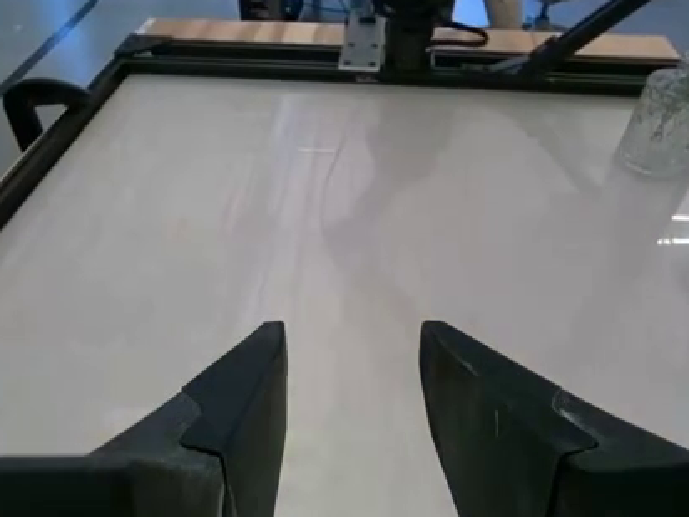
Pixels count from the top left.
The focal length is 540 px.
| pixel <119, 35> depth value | 2707 mm |
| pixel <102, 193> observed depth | 514 mm |
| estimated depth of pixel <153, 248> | 464 mm |
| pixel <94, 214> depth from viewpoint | 491 mm |
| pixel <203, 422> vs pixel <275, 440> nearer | Pixel <203, 422> |
